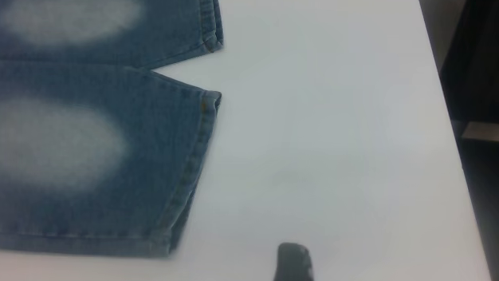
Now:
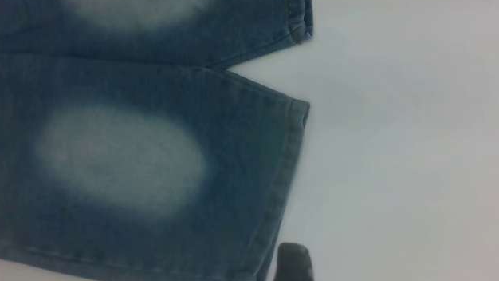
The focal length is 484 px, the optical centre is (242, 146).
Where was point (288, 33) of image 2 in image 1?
[202, 43]
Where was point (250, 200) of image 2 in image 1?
[167, 170]
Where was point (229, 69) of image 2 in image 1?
[150, 70]
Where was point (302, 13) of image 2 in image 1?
[214, 30]
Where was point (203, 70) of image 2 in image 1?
[126, 70]
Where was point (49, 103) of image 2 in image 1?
out of view
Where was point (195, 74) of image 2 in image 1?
[118, 73]
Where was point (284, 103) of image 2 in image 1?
[198, 92]
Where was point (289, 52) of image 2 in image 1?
[203, 58]
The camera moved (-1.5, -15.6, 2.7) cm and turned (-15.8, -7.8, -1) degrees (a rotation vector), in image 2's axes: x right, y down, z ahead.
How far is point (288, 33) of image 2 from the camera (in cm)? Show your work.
In image 1: (202, 43)
Lens distortion: small
With the camera's turn undone = (202, 43) rotated by (15.8, 7.8, 1) degrees = (271, -109)
Shift in y = -109 - 33 = -142 px
Pixels from centre = -109 - 146 = -255 px
Depth = (focal length * move down - pixels from centre * move ahead) / shift = (484 * (-15.6) - (-255) * 2.7) / (-142) = (-7550.4 - (-688.5)) / (-142) = -6861.9 / (-142) = 48.3 cm
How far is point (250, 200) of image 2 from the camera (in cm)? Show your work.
In image 1: (167, 170)
Lens distortion: small
With the camera's turn undone = (167, 170) rotated by (15.8, 7.8, 1) degrees = (234, 34)
Shift in y = 34 - 200 = -166 px
Pixels from centre = 34 - 146 = -112 px
Depth = (focal length * move down - pixels from centre * move ahead) / shift = (484 * (-15.6) - (-112) * 2.7) / (-166) = (-7550.4 - (-302.4)) / (-166) = -7248 / (-166) = 43.7 cm
